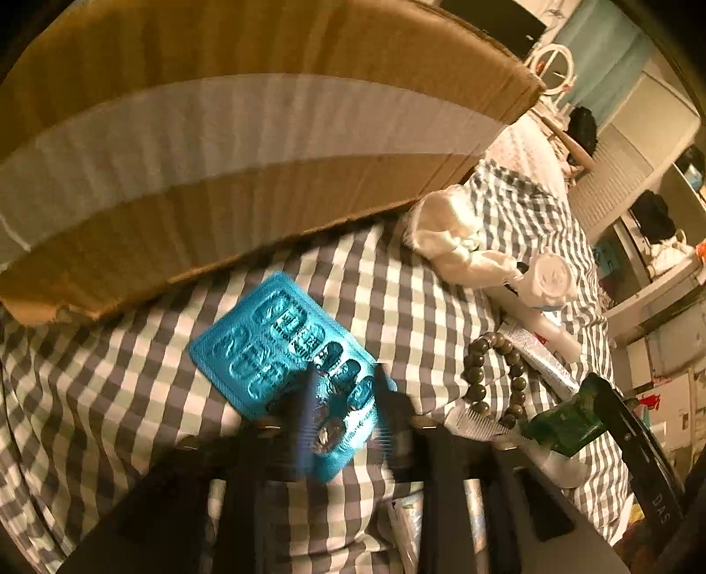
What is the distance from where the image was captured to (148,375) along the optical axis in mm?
104

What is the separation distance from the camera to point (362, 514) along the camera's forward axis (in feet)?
0.351

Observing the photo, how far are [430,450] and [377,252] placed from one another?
0.132 meters

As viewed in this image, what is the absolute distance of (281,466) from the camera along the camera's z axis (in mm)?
65

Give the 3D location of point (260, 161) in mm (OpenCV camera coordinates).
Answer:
(-24, -41, 69)

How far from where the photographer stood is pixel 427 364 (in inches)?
6.18

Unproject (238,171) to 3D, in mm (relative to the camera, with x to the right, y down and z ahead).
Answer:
(-30, -37, 68)

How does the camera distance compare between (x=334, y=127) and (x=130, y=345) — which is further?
(x=130, y=345)

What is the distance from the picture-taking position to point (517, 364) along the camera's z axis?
0.600 ft

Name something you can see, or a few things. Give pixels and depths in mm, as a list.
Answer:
- blue blister pack (283,353): 129 mm
- cardboard box (247,146): 61 mm

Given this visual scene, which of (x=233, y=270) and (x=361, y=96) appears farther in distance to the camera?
(x=233, y=270)

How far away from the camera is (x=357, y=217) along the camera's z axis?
0.451ft

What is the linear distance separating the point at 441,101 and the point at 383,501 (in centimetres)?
19.0

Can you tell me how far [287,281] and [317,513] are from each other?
0.120m

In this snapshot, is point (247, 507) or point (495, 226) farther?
point (495, 226)

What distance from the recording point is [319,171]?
87 millimetres

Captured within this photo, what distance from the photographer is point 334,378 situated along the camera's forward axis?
130 mm

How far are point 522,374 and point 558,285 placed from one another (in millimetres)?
79
